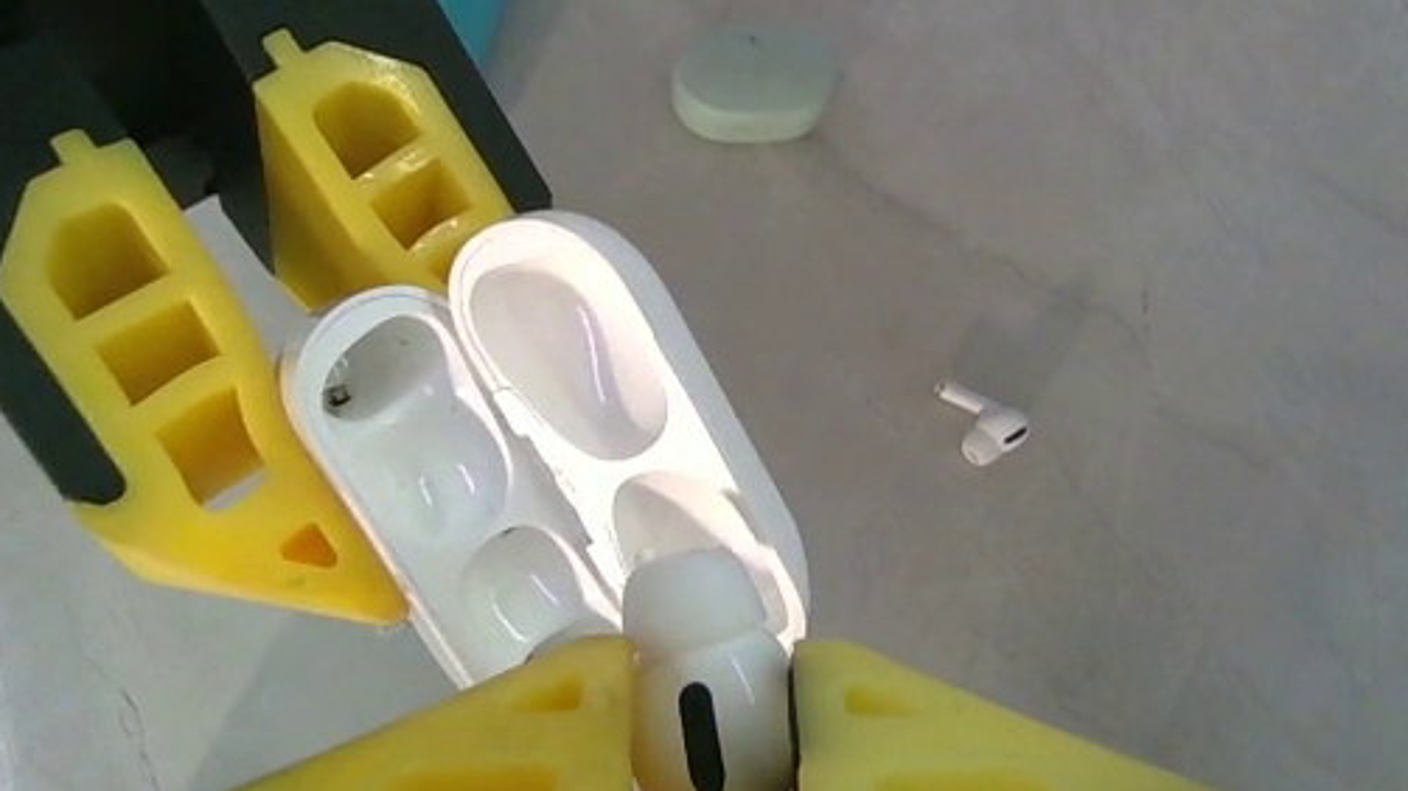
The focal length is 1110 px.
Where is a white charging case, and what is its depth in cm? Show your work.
Position in the image: (525, 430)
Edges: (392, 571), (719, 391)
Size in the image = sqrt((719 - 392)^2 + (571 - 391)^2) = 373 px
True size: about 4.1 cm
Depth = focal length * true size / size in the image = 1110 * 4.1 / 373 = 12.2 cm
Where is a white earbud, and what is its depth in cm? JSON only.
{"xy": [713, 674], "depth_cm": 8.6}
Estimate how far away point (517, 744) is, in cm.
7.2
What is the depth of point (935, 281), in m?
0.396
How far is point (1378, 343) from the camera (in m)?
0.409
